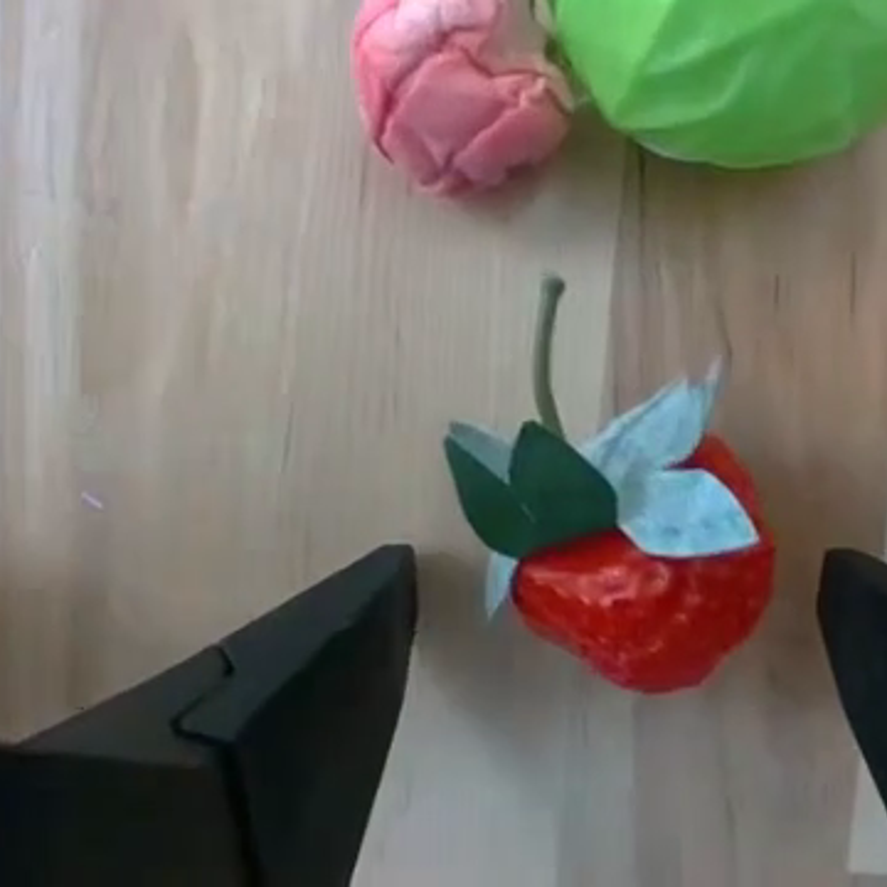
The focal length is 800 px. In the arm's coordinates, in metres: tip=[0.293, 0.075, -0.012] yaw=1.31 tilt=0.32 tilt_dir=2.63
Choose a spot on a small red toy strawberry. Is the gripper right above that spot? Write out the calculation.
Small red toy strawberry: at (646, 572)
Spot straight below the gripper: (636, 590)
Gap right in the picture: about -0.003 m
Gap up in the picture: about 0.007 m
Picture right, in the arm's axes = (cos(yaw), sin(yaw)) = (cos(1.31), sin(1.31)) = (0.258, 0.966)
Picture up, in the arm's axes = (-sin(yaw), cos(yaw)) = (-0.966, 0.258)
Move = gap right * picture right + gap up * picture up = -0.003 * (0.258, 0.966) + 0.007 * (-0.966, 0.258) = (-0.008, -0.001) m
Target = tip + move = (0.293, 0.075) + (-0.008, -0.001) = (0.285, 0.074) m
Distance to move = sqrt((-0.008)^2 + (-0.001)^2) = 0.008 m
Lined up (within 0.02 m)? 0.008 < 0.02, so yes
